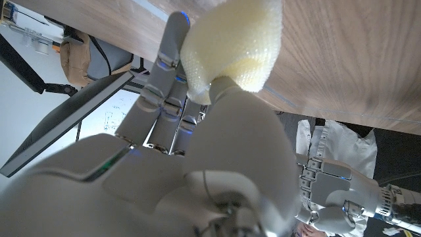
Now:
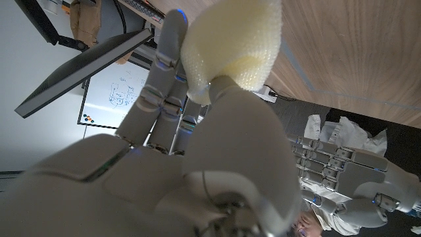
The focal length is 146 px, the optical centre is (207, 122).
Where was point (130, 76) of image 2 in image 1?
[123, 103]
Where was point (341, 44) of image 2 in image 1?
[302, 78]
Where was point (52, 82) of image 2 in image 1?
[37, 136]
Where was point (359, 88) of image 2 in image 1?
[334, 105]
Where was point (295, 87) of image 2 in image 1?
[278, 104]
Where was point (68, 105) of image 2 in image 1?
[62, 139]
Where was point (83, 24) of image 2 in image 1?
[73, 61]
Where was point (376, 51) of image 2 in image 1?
[334, 82]
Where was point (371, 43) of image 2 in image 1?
[327, 78]
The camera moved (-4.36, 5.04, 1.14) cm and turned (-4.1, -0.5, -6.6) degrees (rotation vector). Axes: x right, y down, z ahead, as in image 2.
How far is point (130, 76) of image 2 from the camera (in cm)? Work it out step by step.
In image 1: (123, 103)
Lens distortion: small
With the camera's turn undone = (123, 103) rotated by (4.1, 0.5, 6.6) degrees = (127, 83)
Parallax in y = 83 - 76 = 7 px, too small to triangulate
Depth by eye ≈ 170.8 cm
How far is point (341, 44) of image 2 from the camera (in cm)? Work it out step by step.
In image 1: (302, 78)
Lens distortion: small, but non-square pixels can throw off triangulation
Depth by eye ≈ 24.8 cm
